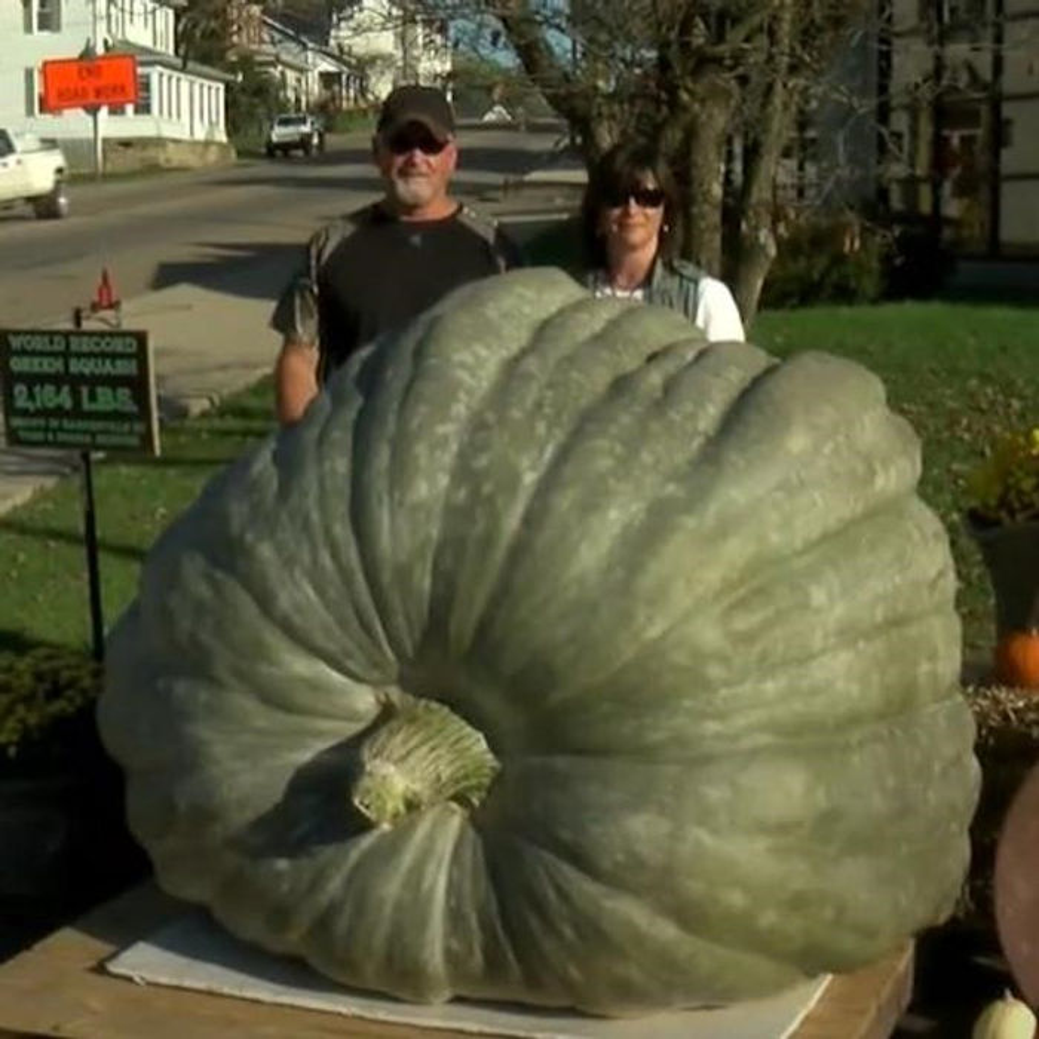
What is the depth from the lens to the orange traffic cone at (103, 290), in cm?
1331.2
